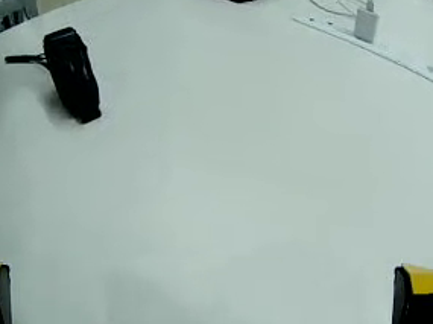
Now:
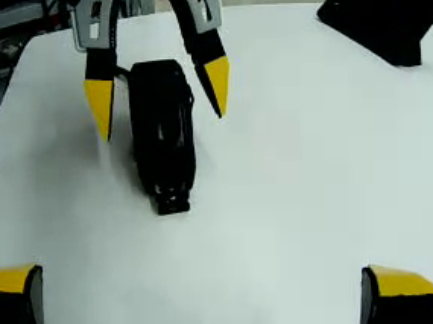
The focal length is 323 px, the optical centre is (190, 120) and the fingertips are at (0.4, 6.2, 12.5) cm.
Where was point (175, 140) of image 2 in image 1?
[81, 71]
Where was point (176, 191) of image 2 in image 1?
[88, 108]
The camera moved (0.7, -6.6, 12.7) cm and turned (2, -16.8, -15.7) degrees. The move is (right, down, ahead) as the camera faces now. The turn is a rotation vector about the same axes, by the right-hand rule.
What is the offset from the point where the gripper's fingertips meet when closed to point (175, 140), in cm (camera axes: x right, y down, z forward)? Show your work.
Same point in image 1: (81, 71)
Lens distortion: small
With the camera's turn undone = (81, 71) rotated by (-2, 16.8, 15.7) degrees = (193, 71)
Shift in y = 71 - 140 = -69 px
Pixels from centre = 71 - 120 = -49 px
Depth = (focal length · move down - pixels from centre · move ahead) / shift = (323 · (-6.6) - (-49) · 12.7) / (-69) = (-2131.8 - (-622.3)) / (-69) = -1509.5 / (-69) = 21.9 cm
Right of the camera = (x - centre x) · depth / focal length = (175 - 190) · 21.9 / 323 = -1.0 cm
Down from the camera = (y - centre y) · depth / focal length = (140 - 120) · 21.9 / 323 = 1.4 cm
Offset = (right, down, depth) - fingertips = (-1.0, 1.4, 21.9) - (0.4, 6.2, 12.5) = (-1.4, -4.8, 9.4) cm
Would the fingertips close on that exact spot? no
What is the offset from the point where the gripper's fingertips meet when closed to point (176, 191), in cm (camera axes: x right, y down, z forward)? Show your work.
Same point in image 1: (88, 108)
Lens distortion: small
With the camera's turn undone = (88, 108) rotated by (-2, 16.8, 15.7) degrees = (190, 106)
Shift in y = 106 - 191 = -85 px
Pixels from centre = 106 - 120 = -14 px
Depth = (focal length · move down - pixels from centre · move ahead) / shift = (323 · (-6.6) - (-14) · 12.7) / (-85) = (-2131.8 - (-177.8)) / (-85) = -1954 / (-85) = 23.0 cm
Right of the camera = (x - centre x) · depth / focal length = (176 - 190) · 23.0 / 323 = -1.0 cm
Down from the camera = (y - centre y) · depth / focal length = (191 - 120) · 23.0 / 323 = 5.1 cm
Offset = (right, down, depth) - fingertips = (-1.0, 5.1, 23.0) - (0.4, 6.2, 12.5) = (-1.4, -1.1, 10.5) cm
Would the fingertips close on that exact spot? no
